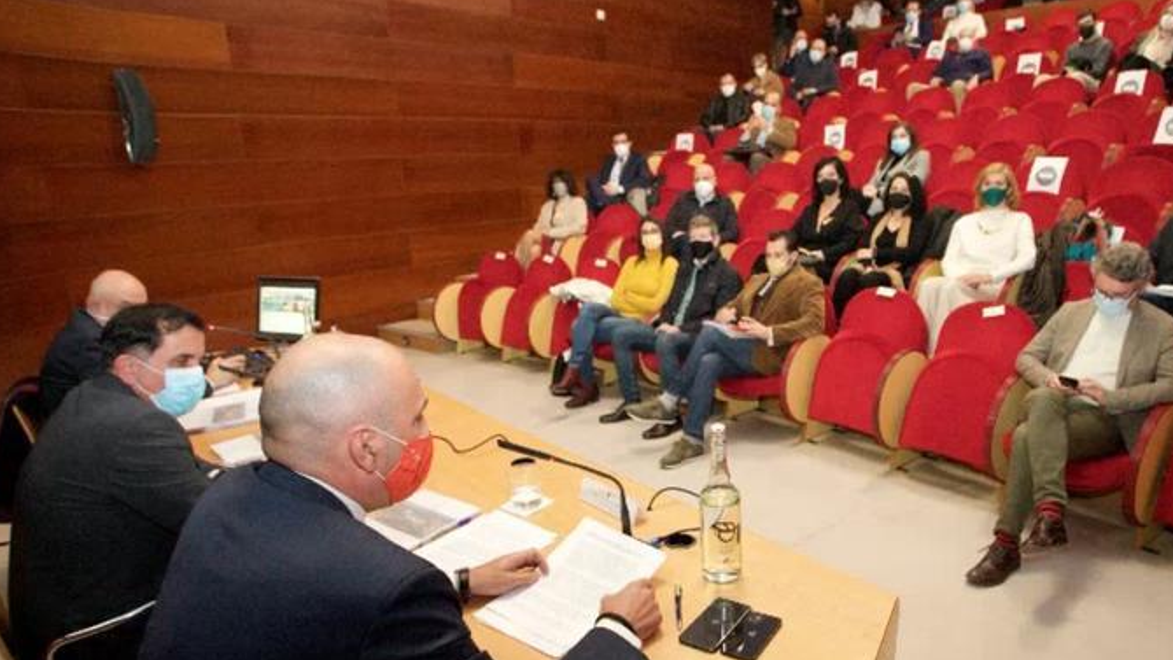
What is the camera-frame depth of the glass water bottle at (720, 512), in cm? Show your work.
Edges: (720, 421), (720, 584)
Actual size across the view ≈ 34.0 cm
Size in pixels = 584 − 421 = 163 px
Focal length ≈ 760 px
Distance = focal length × actual size / size in pixels = 760 × 34.0 / 163 = 158.5 cm
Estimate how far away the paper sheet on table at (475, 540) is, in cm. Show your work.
Edges: (416, 554), (537, 525)
Actual size across the view ≈ 27.9 cm
Size in pixels = √((537 − 416)² + (554 − 525)²) = 124 px
Distance = focal length × actual size / size in pixels = 760 × 27.9 / 124 = 171.0 cm
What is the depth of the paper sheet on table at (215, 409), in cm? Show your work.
Edges: (179, 418), (259, 405)
Actual size across the view ≈ 29.2 cm
Size in pixels = √((259 − 179)² + (418 − 405)²) = 81 px
Distance = focal length × actual size / size in pixels = 760 × 29.2 / 81 = 274.0 cm
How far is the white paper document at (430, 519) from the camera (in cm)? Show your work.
Edges: (368, 519), (479, 510)
Actual size across the view ≈ 26.7 cm
Size in pixels = √((479 − 368)² + (519 − 510)²) = 111 px
Distance = focal length × actual size / size in pixels = 760 × 26.7 / 111 = 182.8 cm
